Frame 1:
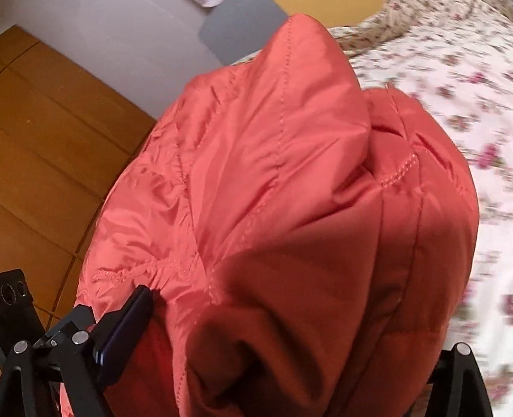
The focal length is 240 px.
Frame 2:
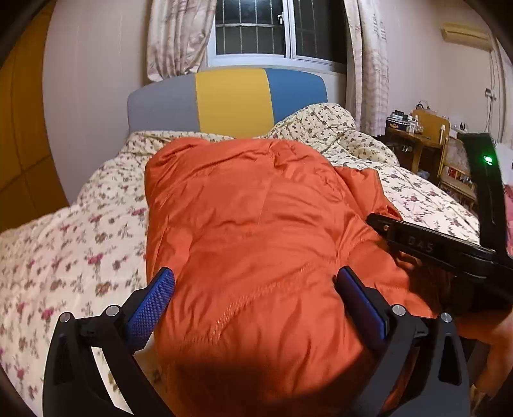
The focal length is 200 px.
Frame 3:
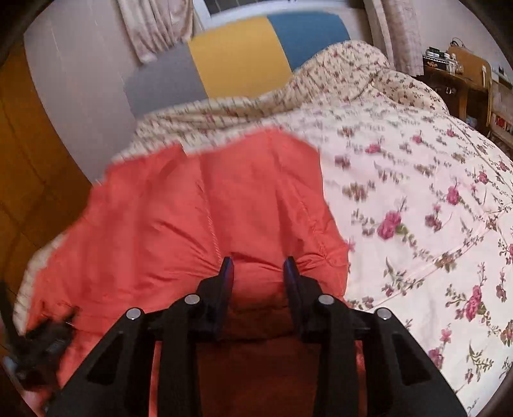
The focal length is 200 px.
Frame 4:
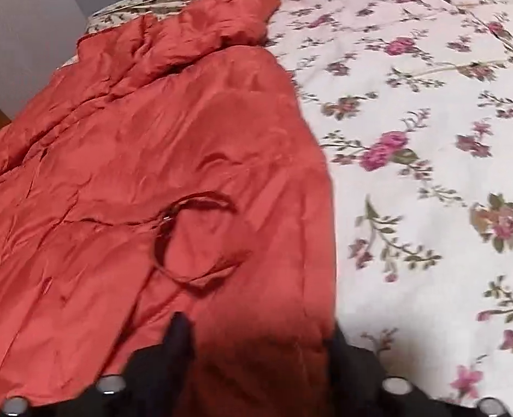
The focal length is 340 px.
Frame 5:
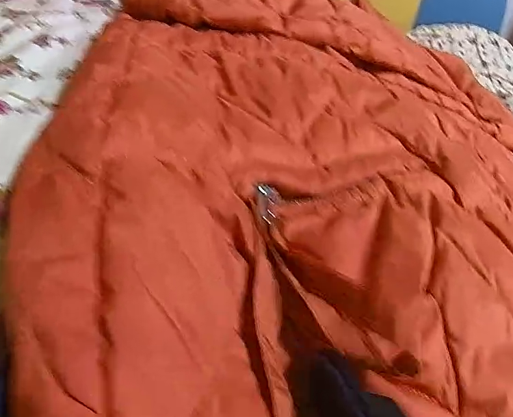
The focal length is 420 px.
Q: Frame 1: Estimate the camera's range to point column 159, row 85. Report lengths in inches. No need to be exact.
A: approx. 58 in
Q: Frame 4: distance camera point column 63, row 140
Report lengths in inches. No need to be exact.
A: approx. 12 in
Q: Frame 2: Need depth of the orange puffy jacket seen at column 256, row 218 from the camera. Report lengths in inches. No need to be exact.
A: approx. 5 in
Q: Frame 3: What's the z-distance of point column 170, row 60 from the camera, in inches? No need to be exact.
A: approx. 25 in
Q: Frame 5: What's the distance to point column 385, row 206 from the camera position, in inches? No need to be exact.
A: approx. 7 in
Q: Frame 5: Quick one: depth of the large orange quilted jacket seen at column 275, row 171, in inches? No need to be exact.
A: approx. 7 in
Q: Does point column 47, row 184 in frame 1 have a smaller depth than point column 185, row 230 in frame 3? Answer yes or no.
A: no
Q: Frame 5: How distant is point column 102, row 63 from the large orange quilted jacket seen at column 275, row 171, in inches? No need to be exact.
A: approx. 4 in
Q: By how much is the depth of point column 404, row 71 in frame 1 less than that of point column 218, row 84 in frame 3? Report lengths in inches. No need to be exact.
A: 18 in
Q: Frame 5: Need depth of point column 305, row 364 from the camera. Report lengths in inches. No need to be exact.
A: approx. 4 in
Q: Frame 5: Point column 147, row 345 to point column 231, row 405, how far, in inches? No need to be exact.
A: approx. 1 in
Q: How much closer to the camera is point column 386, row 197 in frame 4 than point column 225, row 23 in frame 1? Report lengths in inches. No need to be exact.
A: 25 in
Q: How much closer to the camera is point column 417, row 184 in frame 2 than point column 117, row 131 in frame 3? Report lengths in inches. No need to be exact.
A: 27 in
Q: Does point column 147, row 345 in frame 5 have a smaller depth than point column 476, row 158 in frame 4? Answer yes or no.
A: yes
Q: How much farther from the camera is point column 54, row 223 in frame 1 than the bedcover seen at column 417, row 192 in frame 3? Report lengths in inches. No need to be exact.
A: 36 in
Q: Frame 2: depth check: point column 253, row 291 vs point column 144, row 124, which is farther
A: point column 144, row 124
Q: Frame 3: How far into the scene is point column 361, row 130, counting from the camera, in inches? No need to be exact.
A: approx. 10 in
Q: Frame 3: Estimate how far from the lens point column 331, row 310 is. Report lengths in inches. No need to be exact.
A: approx. 3 in
